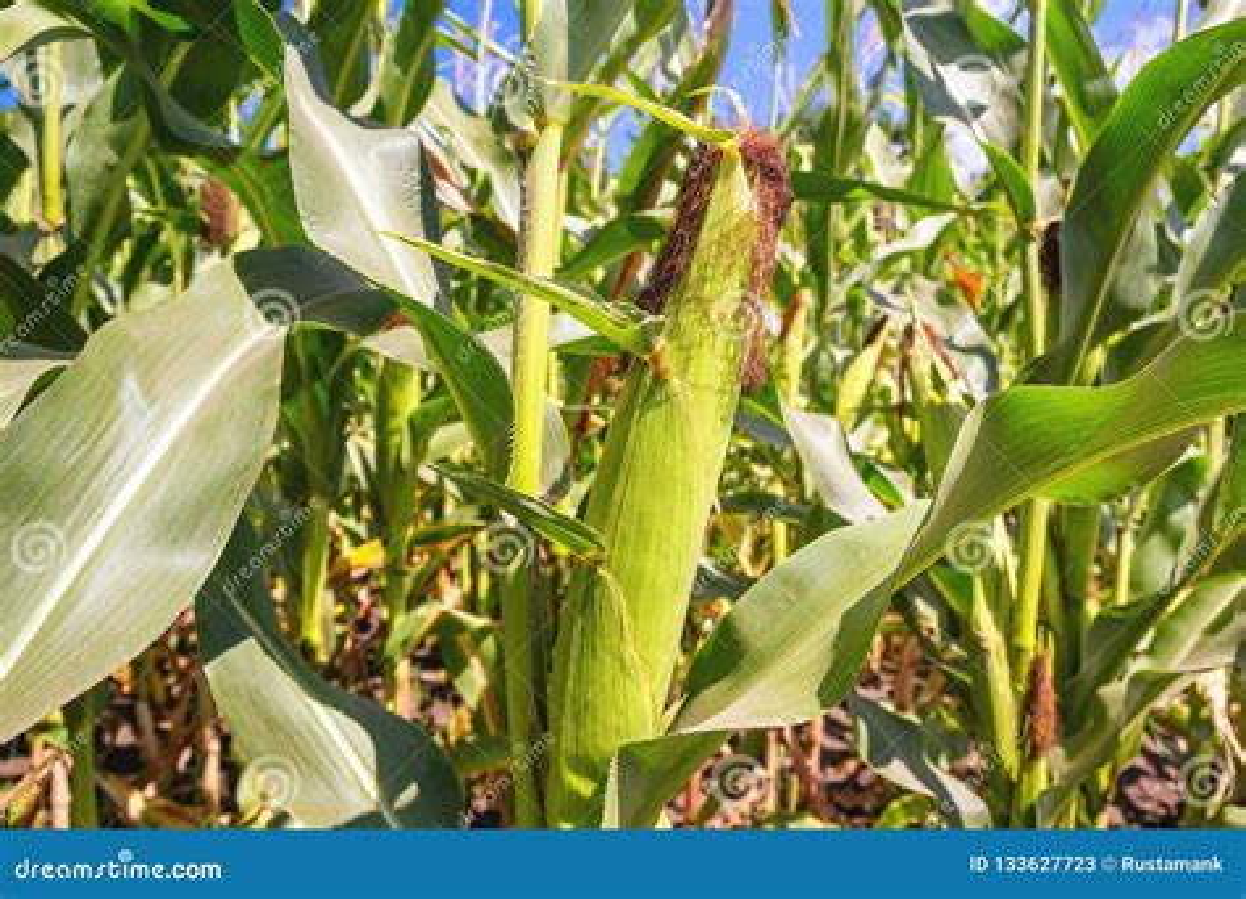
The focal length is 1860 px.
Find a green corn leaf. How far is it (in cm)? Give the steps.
Location: (308, 716)
Endpoints: (203, 590), (403, 826)
Apparent span = √((403 − 203)² + (826 − 590)²) = 309 px
Real span ≈ 12.9 cm
Depth = focal length × real span ÷ apparent span = 1860 × 12.9 ÷ 309 = 77.7 cm
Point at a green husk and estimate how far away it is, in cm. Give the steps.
Location: (663, 479)
Endpoints: (569, 826), (747, 138)
Apparent span = √((747 − 569)² + (826 − 138)²) = 711 px
Real span ≈ 27.1 cm
Depth = focal length × real span ÷ apparent span = 1860 × 27.1 ÷ 711 = 70.9 cm
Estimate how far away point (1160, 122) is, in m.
0.799
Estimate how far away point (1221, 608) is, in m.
0.962
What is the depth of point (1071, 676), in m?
0.978
